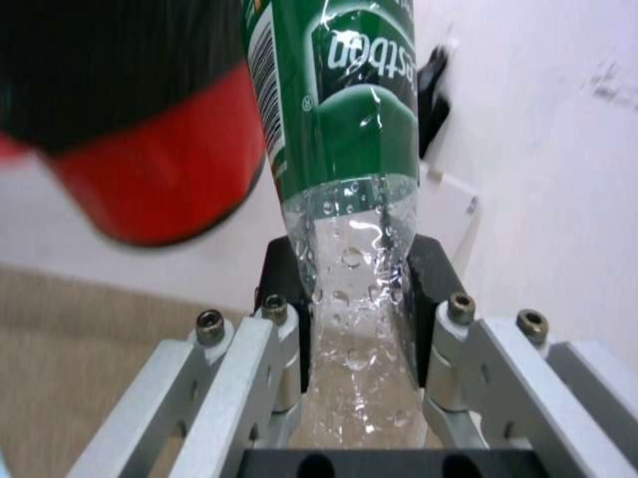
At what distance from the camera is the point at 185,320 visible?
68.1 cm

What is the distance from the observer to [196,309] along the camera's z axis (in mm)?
706

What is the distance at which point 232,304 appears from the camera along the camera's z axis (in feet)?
2.413

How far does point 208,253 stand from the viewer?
666 mm

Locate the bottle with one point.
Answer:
(345, 132)
